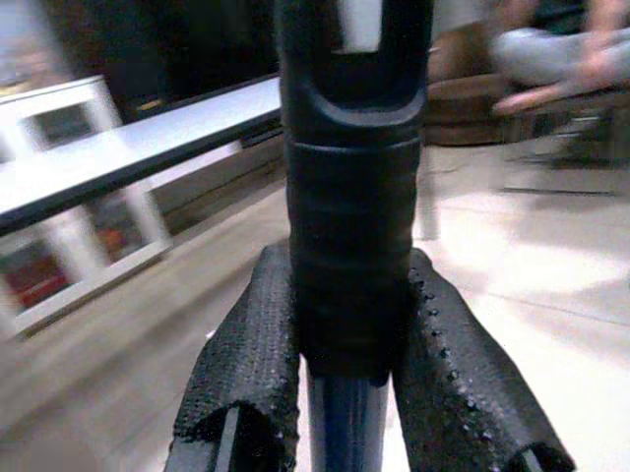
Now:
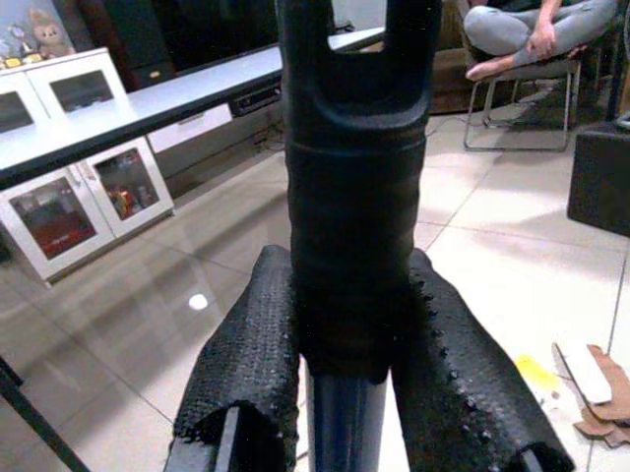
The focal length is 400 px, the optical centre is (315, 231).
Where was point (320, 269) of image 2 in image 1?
on the gripper
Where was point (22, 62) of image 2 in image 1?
[11, 91]
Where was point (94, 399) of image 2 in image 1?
out of view
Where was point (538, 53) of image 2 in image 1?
[585, 84]
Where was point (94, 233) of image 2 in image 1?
[77, 279]
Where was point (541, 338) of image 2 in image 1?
out of view
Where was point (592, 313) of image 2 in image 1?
out of view
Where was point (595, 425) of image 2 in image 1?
out of view
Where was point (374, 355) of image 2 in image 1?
on the gripper
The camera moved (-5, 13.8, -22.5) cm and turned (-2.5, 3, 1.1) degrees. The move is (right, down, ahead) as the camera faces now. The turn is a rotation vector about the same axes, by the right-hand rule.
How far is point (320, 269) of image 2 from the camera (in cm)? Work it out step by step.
Same point in image 1: it moves with the camera, so can't triangulate
Estimated depth ≈ 6.9 cm
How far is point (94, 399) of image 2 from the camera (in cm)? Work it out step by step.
Same point in image 1: out of view, so can't triangulate
Estimated depth ≈ 107.0 cm
